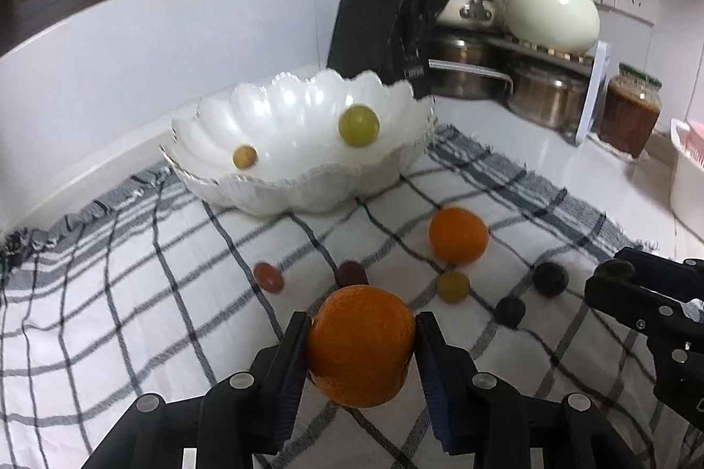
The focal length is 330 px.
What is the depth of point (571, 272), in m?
0.227
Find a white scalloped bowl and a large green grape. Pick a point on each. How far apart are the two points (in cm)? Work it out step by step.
White scalloped bowl: at (288, 158), depth ≈ 34.8 cm
Large green grape: at (358, 122), depth ≈ 33.9 cm
Offset in the image plane ≈ 8.7 cm
Depth offset = 34.8 − 33.9 = 0.9 cm
Distance = √(offset in the image plane² + depth offset²) = √(8.7² + 0.9²) = 8.7 cm
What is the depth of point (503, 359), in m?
0.179
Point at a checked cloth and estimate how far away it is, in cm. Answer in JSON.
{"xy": [138, 296], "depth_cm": 21.7}
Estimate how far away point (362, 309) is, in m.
0.102
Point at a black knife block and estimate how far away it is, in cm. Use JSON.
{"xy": [376, 19], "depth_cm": 34.3}
